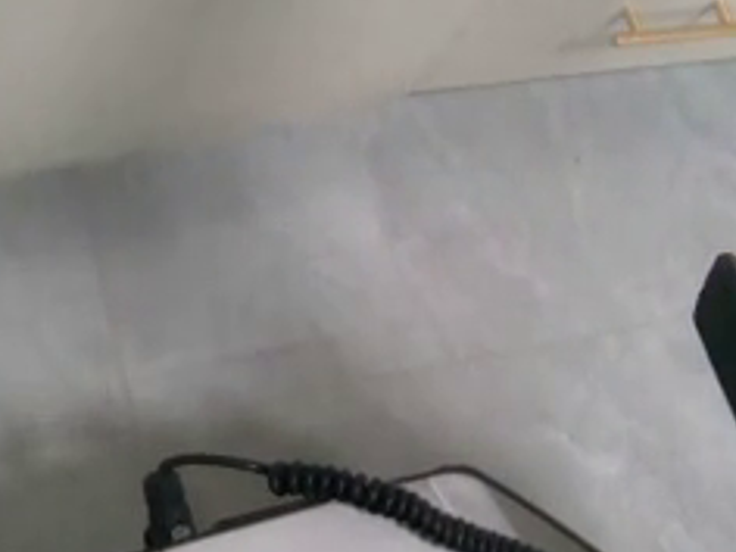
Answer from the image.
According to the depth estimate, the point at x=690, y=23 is 0.969 m from the camera.
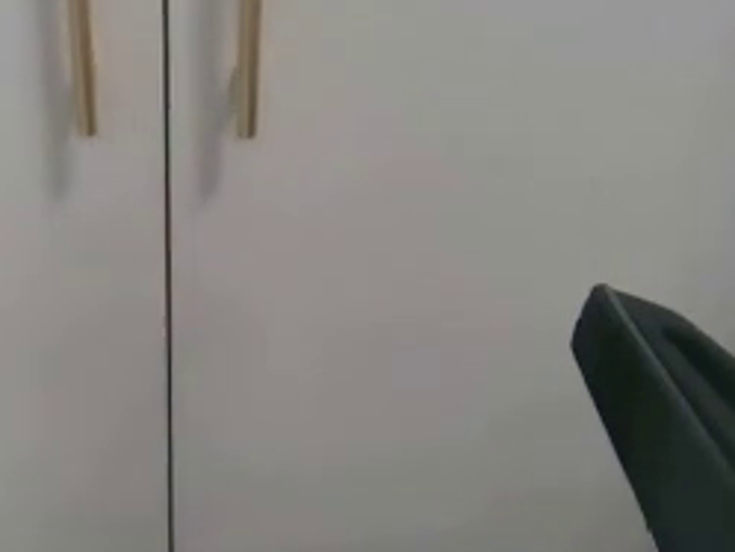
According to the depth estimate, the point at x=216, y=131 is 0.521 m from the camera.
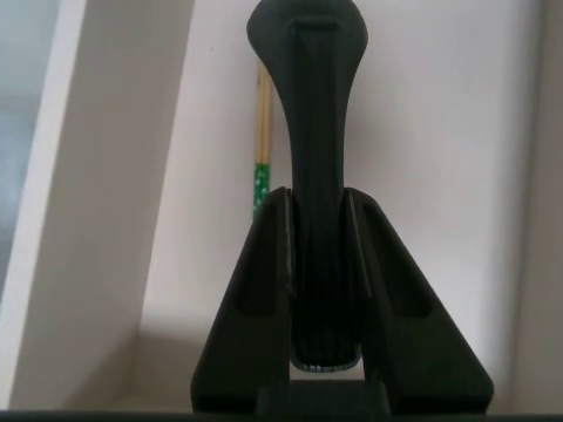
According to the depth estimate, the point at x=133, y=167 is 0.322 m from the camera.
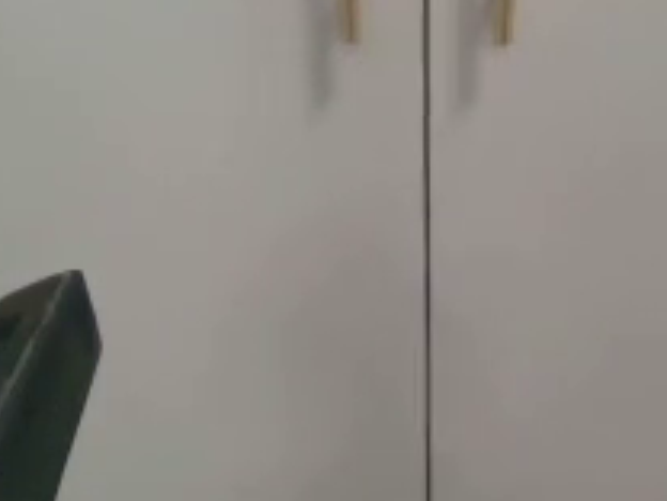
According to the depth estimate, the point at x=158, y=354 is 0.710 m from the camera.
